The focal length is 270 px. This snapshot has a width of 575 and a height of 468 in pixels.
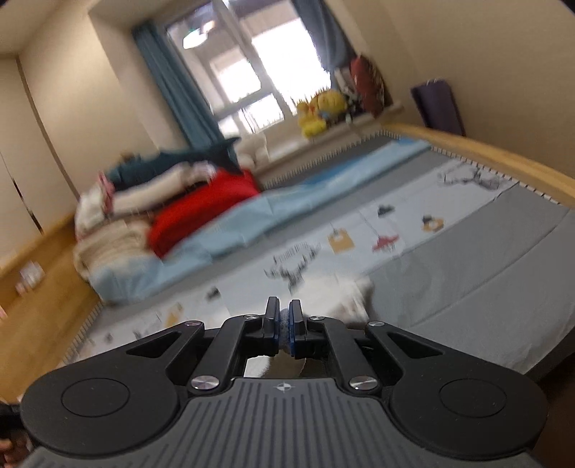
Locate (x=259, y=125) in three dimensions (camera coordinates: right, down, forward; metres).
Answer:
(-0.241, -1.069, 2.312)

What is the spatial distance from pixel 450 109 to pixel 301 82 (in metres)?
1.44

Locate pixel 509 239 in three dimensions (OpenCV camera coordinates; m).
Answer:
(0.462, -0.006, 0.415)

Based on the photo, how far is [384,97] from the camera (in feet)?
4.52

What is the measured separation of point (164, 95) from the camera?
1.84 metres

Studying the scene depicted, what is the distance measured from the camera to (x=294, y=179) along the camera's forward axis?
147.5 cm

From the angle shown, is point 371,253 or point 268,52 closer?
point 371,253

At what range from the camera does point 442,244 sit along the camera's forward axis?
0.53 metres

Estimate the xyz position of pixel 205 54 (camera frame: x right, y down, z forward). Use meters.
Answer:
(-0.752, -1.740, 1.981)

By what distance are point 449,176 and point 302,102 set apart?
3.908 feet

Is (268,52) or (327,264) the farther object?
(268,52)

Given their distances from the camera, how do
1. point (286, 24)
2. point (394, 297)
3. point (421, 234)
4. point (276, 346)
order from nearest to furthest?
point (276, 346), point (394, 297), point (421, 234), point (286, 24)

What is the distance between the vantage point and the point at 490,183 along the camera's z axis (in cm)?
58.4

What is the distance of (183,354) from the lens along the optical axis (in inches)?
2.81

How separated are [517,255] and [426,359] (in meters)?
0.51

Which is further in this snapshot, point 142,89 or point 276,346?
point 142,89

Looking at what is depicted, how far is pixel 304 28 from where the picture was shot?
72.41 inches

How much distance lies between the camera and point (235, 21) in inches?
71.77

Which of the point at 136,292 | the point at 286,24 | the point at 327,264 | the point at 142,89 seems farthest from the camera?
the point at 286,24

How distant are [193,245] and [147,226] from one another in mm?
328

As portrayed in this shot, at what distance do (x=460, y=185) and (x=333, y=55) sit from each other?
1602 millimetres

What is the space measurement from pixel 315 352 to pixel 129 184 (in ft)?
4.96

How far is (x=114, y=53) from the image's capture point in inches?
50.36
